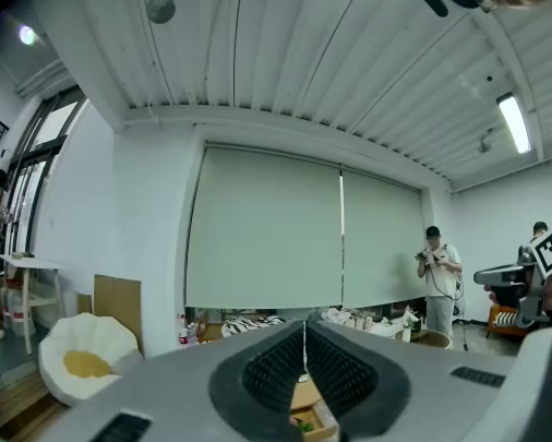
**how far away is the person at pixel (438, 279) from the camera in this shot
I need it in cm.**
125.0 cm.

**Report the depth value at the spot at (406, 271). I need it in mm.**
1915 mm.

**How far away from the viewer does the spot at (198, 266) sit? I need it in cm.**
158.9 cm.

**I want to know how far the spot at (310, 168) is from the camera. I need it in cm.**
200.3 cm.

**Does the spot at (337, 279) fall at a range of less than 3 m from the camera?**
Yes.

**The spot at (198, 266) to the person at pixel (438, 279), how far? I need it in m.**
2.649 m.

